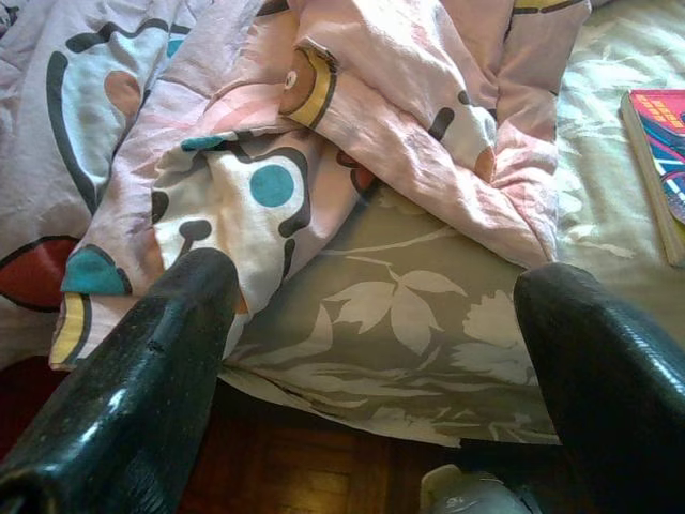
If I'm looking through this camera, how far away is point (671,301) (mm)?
260
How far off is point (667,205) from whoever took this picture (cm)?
26.3
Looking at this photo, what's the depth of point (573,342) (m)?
0.075
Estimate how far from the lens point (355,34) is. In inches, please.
10.4
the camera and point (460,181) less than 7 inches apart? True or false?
false
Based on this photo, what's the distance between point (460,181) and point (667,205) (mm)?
131
